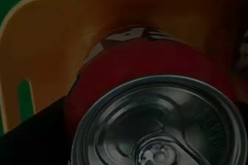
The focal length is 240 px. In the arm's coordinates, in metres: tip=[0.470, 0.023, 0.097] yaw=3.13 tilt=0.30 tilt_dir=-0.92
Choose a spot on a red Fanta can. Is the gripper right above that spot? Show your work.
Red Fanta can: at (157, 144)
Spot straight below the gripper: (141, 105)
Error right in the picture ≈ 0.008 m
Error up in the picture ≈ -0.002 m
Picture right, in the arm's axes = (cos(yaw), sin(yaw)) = (cos(3.13), sin(3.13)) = (-1.000, 0.012)
Picture up, in the arm's axes = (-sin(yaw), cos(yaw)) = (-0.012, -1.000)
Move = error right · picture right + error up · picture up = 0.008 · (-1.000, 0.012) + (-0.002) · (-0.012, -1.000) = (-0.008, 0.002) m
New position = tip + move = (0.470, 0.023) + (-0.008, 0.002) = (0.462, 0.025) m
Length of the move = √((-0.008)² + 0.002²) = 0.008 m
Lined up (within 0.02 m)? 0.008 < 0.02, so yes
